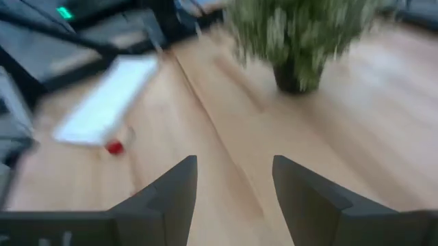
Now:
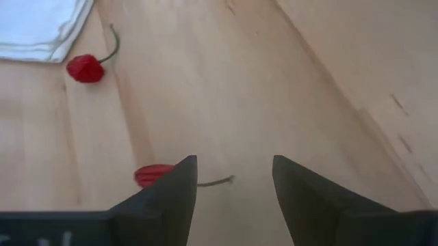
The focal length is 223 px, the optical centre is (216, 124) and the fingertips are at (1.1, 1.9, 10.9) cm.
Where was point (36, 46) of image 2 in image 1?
[89, 133]
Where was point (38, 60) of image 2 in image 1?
[88, 142]
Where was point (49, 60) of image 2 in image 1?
[94, 142]
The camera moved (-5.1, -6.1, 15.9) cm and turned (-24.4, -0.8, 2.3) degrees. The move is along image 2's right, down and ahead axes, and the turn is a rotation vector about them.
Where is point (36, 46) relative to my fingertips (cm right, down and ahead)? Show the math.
In image 1: (89, 133)
Lens distortion: small
Corrected for the turn = (89, 133) rotated by (24.4, 0.8, -2.3) degrees = (83, 40)
Parallax in x = 83 - 36 = 47 px
Pixels from centre = 83 - 216 = -133 px
Depth = (focal length * move right - pixels from centre * move ahead) / parallax = (223 * (-5.1) - (-133) * 15.9) / 47 = (-1137.3 - (-2114.7)) / 47 = 977.4 / 47 = 20.8 cm
Right of the camera: about -17.1 cm
Down from the camera: about -7.4 cm
Offset = (right, down, depth) - fingertips = (-17.1, -7.4, 20.8) - (1.1, 1.9, 10.9) = (-18.2, -9.3, 9.9) cm
If I closed now, would that point be between the fingertips? no
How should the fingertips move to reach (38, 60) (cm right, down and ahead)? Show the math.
In image 1: (88, 142)
Lens distortion: small
Corrected for the turn = (88, 142) rotated by (24.4, 0.8, -2.3) degrees = (84, 50)
Parallax in x = 84 - 38 = 46 px
Pixels from centre = 84 - 216 = -132 px
Depth = (focal length * move right - pixels from centre * move ahead) / parallax = (223 * (-5.1) - (-132) * 15.9) / 46 = (-1137.3 - (-2098.8)) / 46 = 961.5 / 46 = 20.9 cm
Right of the camera: about -16.9 cm
Down from the camera: about -6.1 cm
Offset = (right, down, depth) - fingertips = (-16.9, -6.1, 20.9) - (1.1, 1.9, 10.9) = (-18.0, -8.0, 10.0) cm
If I closed now, would that point be between the fingertips? no
